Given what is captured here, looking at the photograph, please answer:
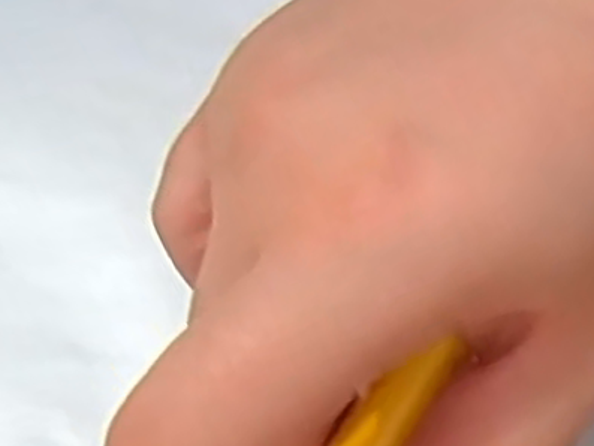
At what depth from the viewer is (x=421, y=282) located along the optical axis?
0.465 ft

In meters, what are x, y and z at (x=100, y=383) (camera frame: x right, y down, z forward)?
(-0.049, 0.040, 0.273)

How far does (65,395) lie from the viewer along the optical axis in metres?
0.270

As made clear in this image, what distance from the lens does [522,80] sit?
0.152 metres

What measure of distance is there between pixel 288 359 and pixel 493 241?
1.27 inches

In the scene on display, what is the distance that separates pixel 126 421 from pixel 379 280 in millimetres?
41

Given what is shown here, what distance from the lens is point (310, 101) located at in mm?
156

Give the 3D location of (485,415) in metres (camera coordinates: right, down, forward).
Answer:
(0.031, 0.031, 0.169)

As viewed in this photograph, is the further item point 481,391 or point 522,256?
point 481,391

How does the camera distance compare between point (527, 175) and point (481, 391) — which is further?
point (481, 391)

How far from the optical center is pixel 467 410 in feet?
0.556

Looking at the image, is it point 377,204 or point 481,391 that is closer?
point 377,204

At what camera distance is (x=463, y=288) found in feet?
0.470

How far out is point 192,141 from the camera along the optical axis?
20.2 cm

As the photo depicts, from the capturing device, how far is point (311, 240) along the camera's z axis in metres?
0.146

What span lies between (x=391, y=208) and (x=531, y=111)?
2.6 centimetres

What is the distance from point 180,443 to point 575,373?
0.212ft

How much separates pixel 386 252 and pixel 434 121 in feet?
0.071

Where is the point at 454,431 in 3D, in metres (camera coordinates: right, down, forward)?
(0.026, 0.034, 0.170)

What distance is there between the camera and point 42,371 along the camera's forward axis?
27.4cm

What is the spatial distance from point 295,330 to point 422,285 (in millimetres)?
18
